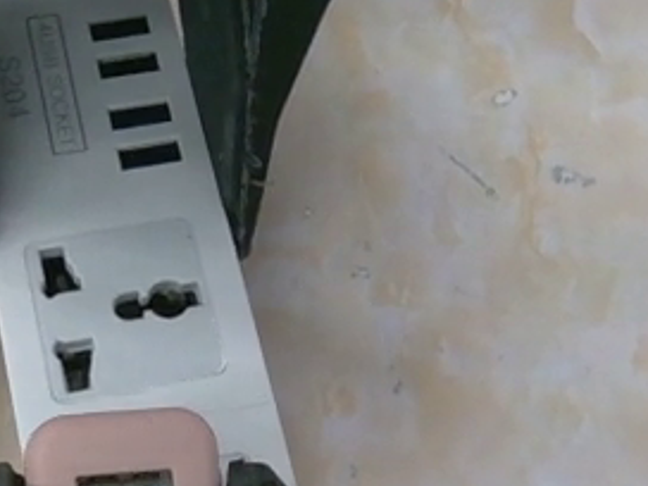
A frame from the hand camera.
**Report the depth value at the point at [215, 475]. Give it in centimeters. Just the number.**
13.0

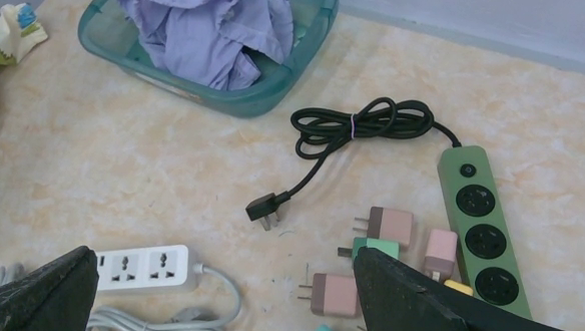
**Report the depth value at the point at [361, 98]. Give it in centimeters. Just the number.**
59.4

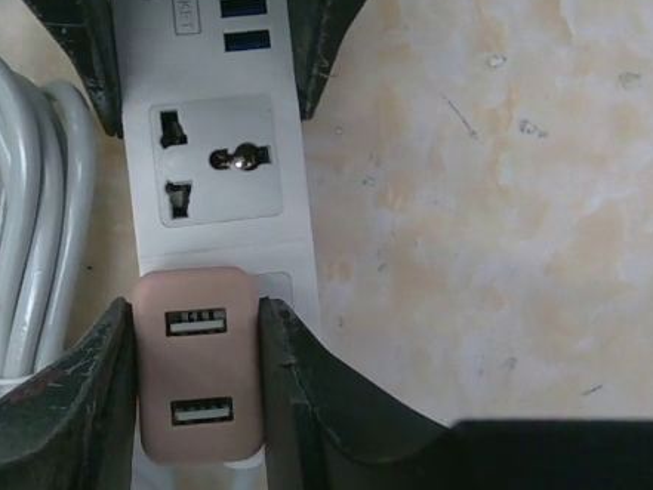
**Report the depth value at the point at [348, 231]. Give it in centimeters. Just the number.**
21.2

